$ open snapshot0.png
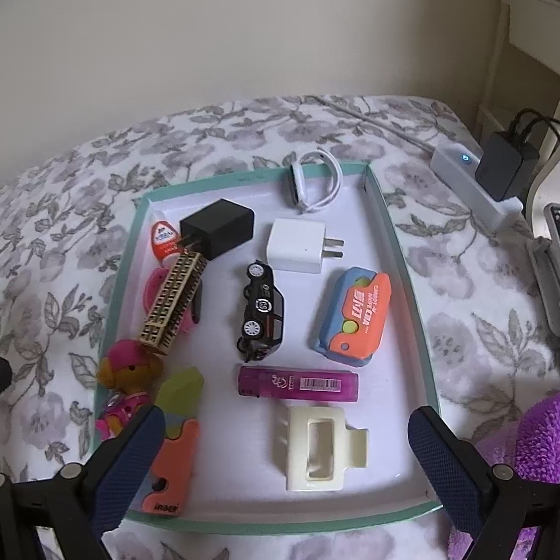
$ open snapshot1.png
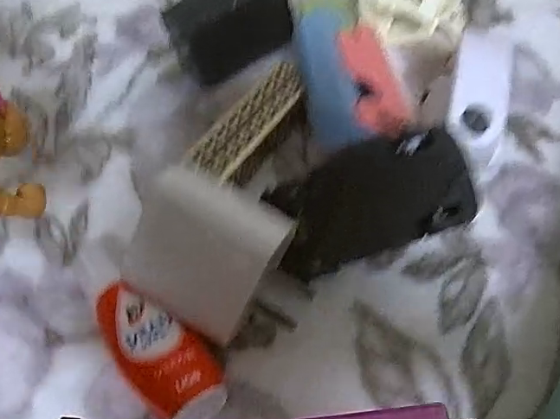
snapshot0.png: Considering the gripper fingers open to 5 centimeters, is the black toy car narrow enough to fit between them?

yep

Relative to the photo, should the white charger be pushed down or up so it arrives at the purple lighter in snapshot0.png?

down

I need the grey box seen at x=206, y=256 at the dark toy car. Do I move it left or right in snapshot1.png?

right

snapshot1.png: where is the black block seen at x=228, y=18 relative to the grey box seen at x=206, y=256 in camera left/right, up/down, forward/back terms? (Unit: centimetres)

right 0.2 centimeters, then up 10.0 centimeters, then forward 4.6 centimeters

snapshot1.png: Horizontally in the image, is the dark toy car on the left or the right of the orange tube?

right

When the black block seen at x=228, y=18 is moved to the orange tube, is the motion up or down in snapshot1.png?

down

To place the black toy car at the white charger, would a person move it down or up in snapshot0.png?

up

